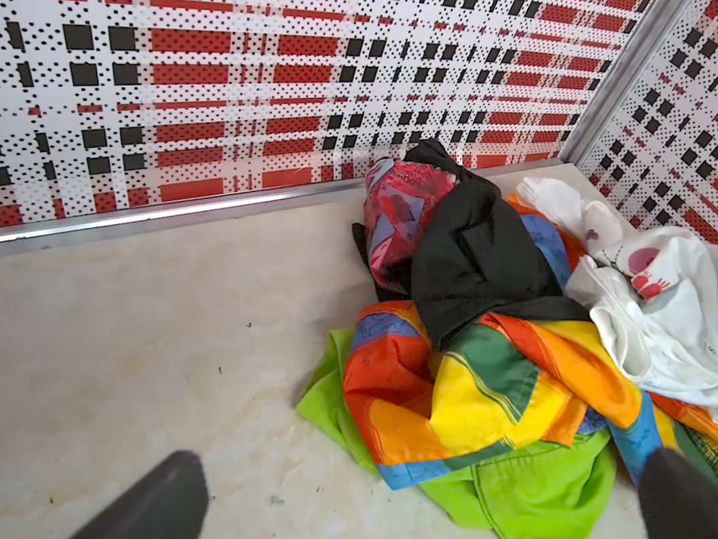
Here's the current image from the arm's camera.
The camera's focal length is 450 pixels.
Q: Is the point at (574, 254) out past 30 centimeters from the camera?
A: Yes
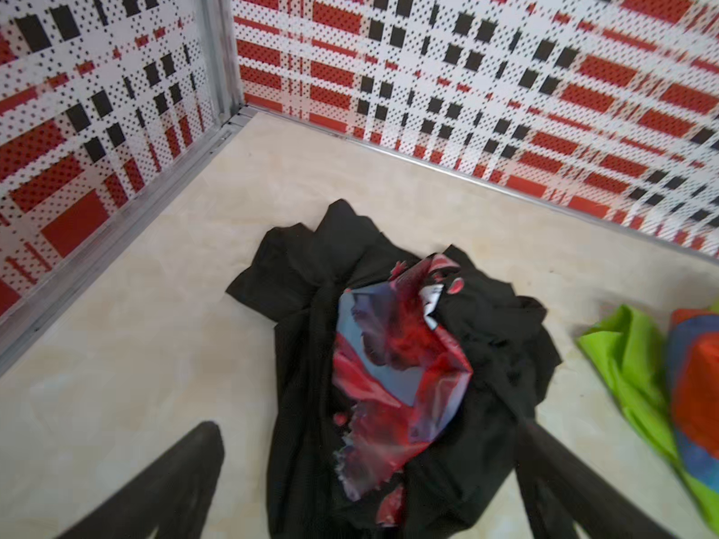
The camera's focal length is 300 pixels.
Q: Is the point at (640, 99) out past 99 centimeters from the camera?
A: No
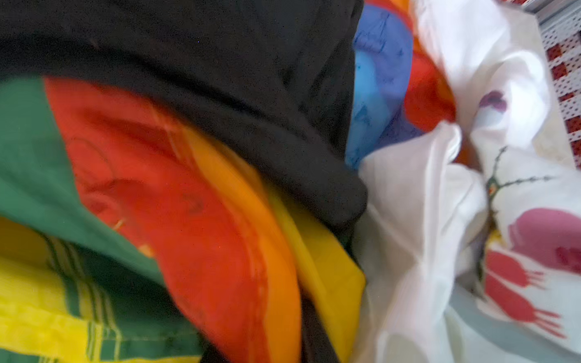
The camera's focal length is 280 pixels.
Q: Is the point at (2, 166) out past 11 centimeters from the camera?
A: No
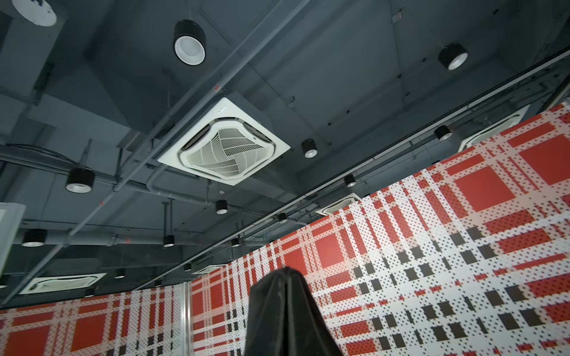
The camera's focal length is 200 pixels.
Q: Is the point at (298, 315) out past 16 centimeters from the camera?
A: No
